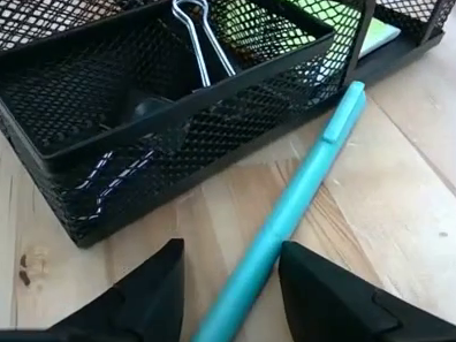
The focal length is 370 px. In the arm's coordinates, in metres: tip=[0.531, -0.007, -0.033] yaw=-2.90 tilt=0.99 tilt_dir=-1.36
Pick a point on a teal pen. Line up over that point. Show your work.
Teal pen: pixel (274, 244)
Going straight down, the gripper lands at: (236, 261)
Error right in the image ≈ 0.011 m
Error up in the image ≈ 0.003 m
Image right, in the arm's axes = (cos(yaw), sin(yaw)) = (cos(-2.90), sin(-2.90)) = (-0.971, -0.239)
Image up, in the arm's axes = (-sin(yaw), cos(yaw)) = (0.239, -0.971)
Move = error right × image right + error up × image up = 0.011 × (-0.971, -0.239) + 0.003 × (0.239, -0.971) = (-0.010, -0.006) m
Goal = tip + move = (0.531, -0.007) + (-0.010, -0.006) = (0.521, -0.013) m
Distance to move = √((-0.010)² + (-0.006)²) = 0.012 m
Lined up to begin with (within 0.02 m)? 0.012 < 0.02, so yes
